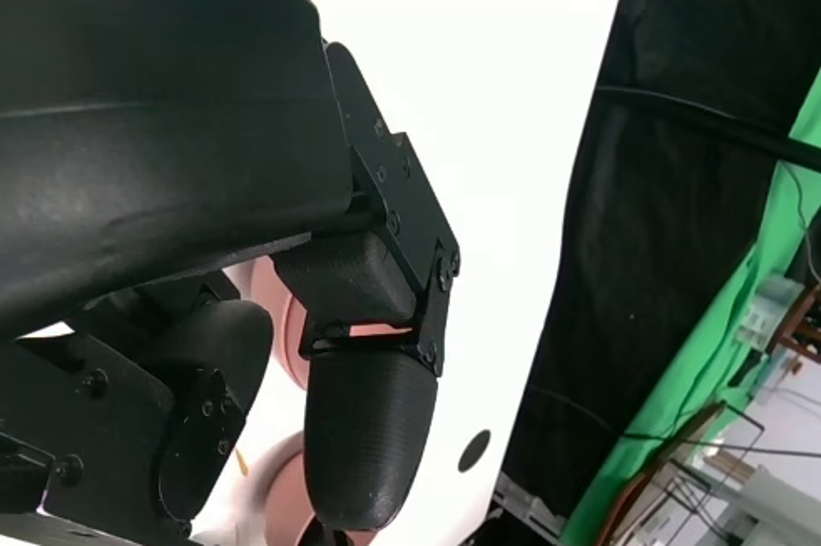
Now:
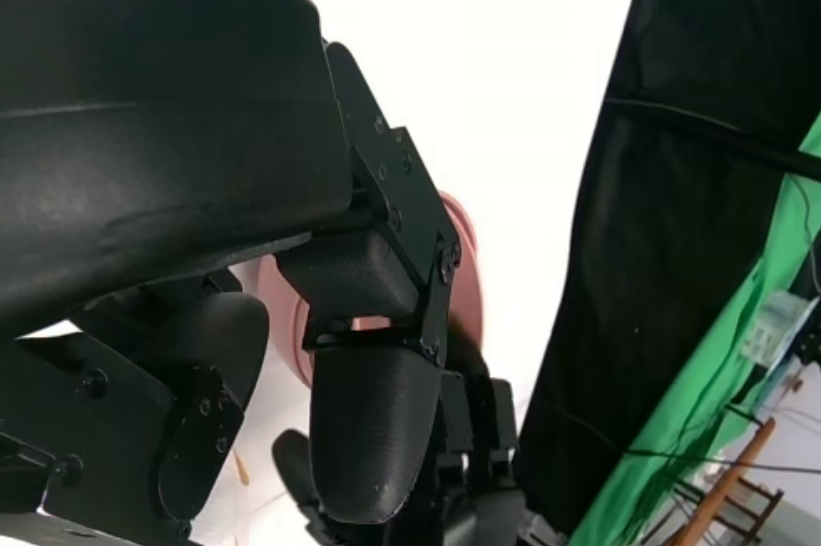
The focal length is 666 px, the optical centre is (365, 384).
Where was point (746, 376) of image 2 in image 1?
[742, 360]
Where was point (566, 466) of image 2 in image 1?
[563, 450]
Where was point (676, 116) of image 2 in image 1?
[670, 103]
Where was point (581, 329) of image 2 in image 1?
[577, 315]
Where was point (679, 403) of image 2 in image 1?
[674, 387]
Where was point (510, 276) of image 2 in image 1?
[502, 267]
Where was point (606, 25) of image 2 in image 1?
[593, 22]
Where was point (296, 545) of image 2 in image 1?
hidden
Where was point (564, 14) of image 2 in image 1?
[551, 12]
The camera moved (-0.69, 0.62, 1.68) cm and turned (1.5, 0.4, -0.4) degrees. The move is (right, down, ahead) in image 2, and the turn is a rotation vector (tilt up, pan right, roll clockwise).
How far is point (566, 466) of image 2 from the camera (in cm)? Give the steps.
In image 1: (563, 450)
Lens distortion: small
Corrected for the turn = (563, 450) rotated by (-1.5, -0.4, 0.4) degrees = (558, 469)
Shift in x = 558 - 566 = -8 px, too small to triangulate
Estimated depth ≈ 113.1 cm
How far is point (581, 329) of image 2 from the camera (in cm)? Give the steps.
In image 1: (577, 315)
Lens distortion: small
Corrected for the turn = (577, 315) rotated by (-1.5, -0.4, 0.4) degrees = (572, 334)
Shift in x = 572 - 581 = -9 px, too small to triangulate
Estimated depth ≈ 100.9 cm
